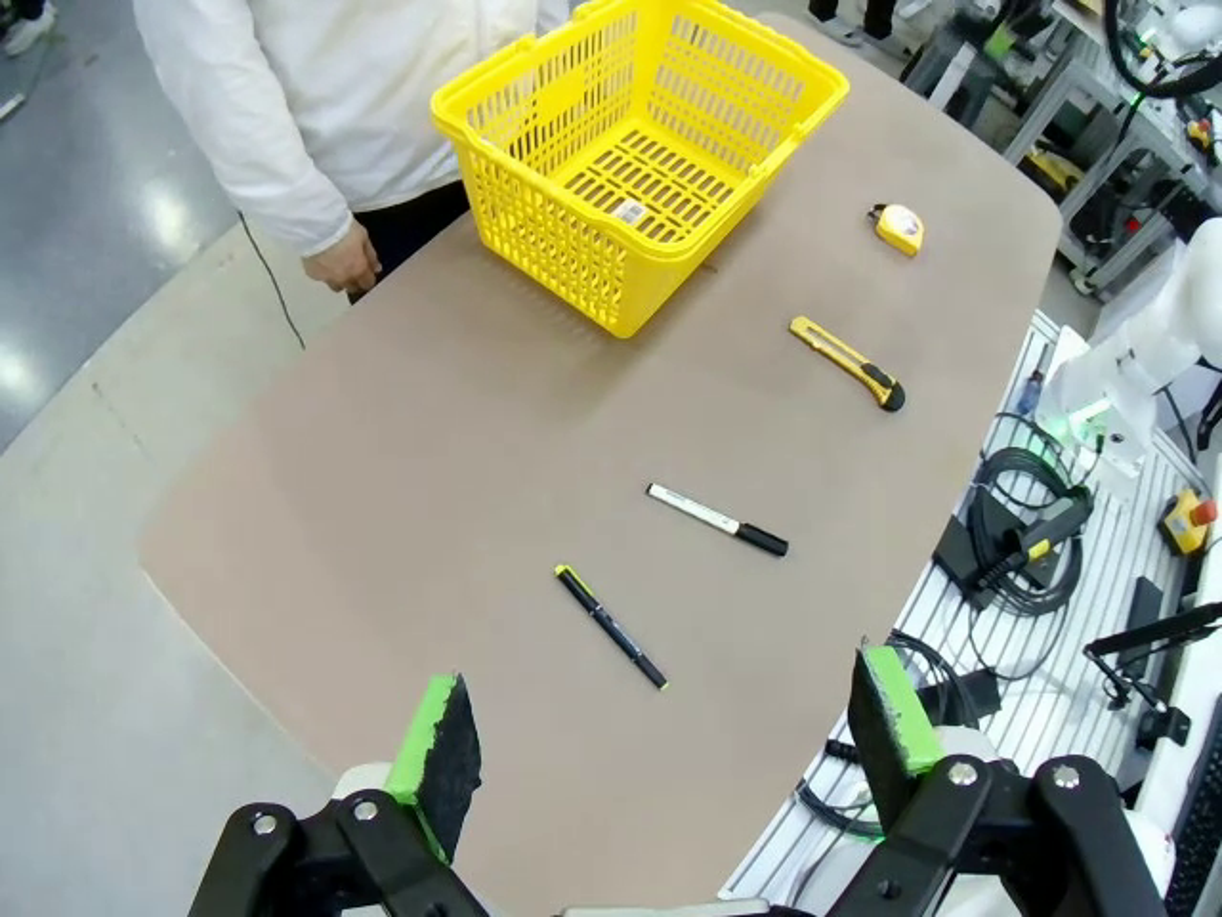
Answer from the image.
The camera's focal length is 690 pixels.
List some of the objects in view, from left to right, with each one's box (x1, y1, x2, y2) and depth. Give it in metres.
1. yellow plastic basket: [432, 0, 850, 338]; 0.747 m
2. black pen: [556, 565, 668, 690]; 0.563 m
3. white marker: [647, 483, 789, 556]; 0.601 m
4. yellow utility knife: [790, 317, 905, 413]; 0.675 m
5. yellow tape measure: [869, 204, 924, 256]; 0.755 m

